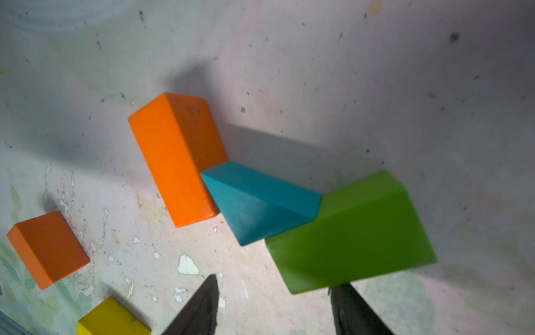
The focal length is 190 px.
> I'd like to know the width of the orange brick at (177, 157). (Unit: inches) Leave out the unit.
1.7
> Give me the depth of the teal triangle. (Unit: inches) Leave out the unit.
3.4
